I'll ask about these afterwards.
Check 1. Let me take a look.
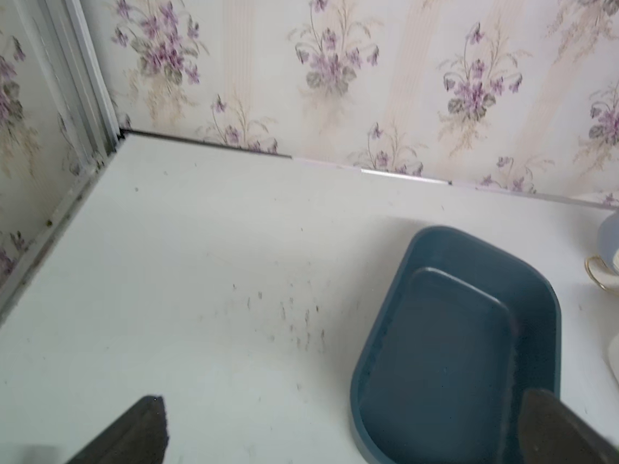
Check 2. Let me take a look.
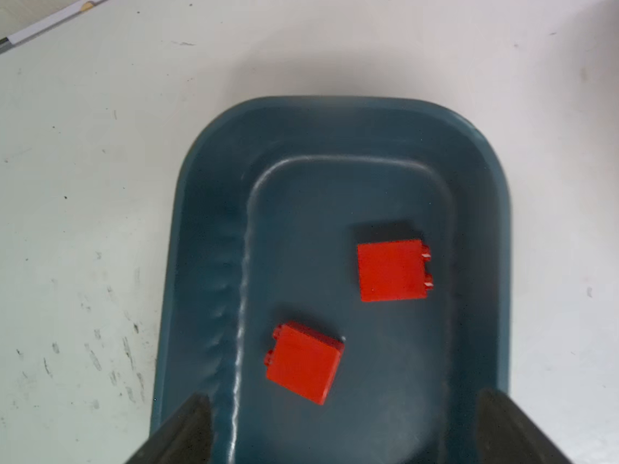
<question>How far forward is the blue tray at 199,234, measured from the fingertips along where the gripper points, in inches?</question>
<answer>around 4.4 inches</answer>
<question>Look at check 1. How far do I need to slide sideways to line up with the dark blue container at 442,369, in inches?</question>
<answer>3.9 inches to the right</answer>
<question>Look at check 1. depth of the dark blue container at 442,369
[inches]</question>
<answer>around 14.7 inches</answer>
